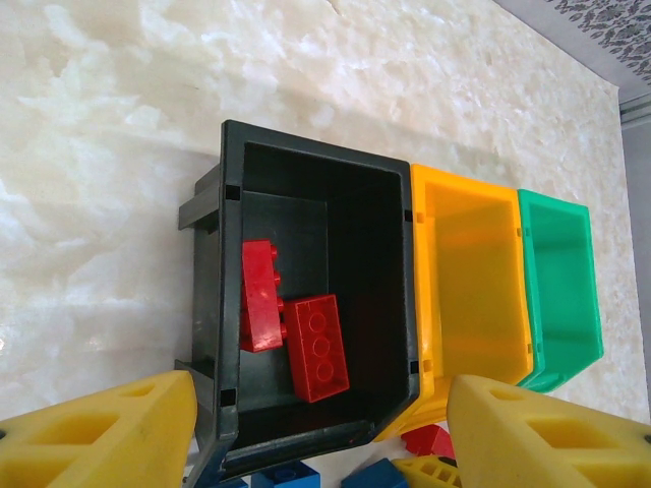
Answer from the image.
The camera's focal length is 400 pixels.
i want the black plastic bin at [331, 205] where the green bin at [559, 261] is. how far left/right, up/down and forward/back in camera terms? Measure in inches. Count left and down and forward as positive.
Answer: -8.9, 1.8, 3.6
Would moving the gripper to the right take it toward the blue brick at [385, 470]?
Answer: yes
If the robot's other arm moved the orange-yellow bin at [471, 299] into line with this gripper, toward which side of the image would it move it?
Answer: left
To put the orange-yellow bin at [471, 299] at the black plastic bin at [331, 205], which way in the frame must it move? Answer with up or down.
Answer: up
vertically in the picture, does the green bin at [559, 261] go down or up to reach the blue brick at [385, 470]?
Answer: down
